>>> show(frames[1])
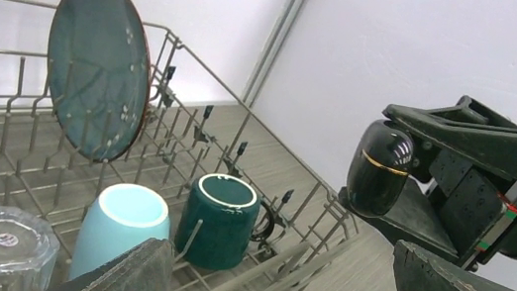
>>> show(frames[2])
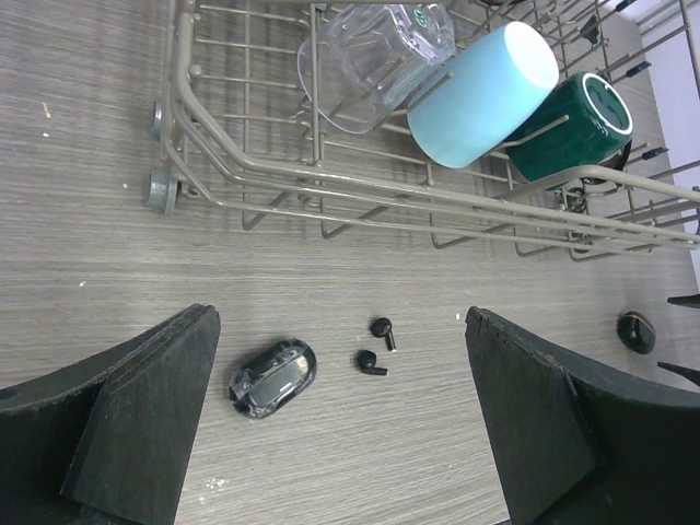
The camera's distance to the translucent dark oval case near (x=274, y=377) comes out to 289 mm.
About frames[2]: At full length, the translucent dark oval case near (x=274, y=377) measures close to 64 mm.
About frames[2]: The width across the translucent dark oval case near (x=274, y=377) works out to 37 mm.
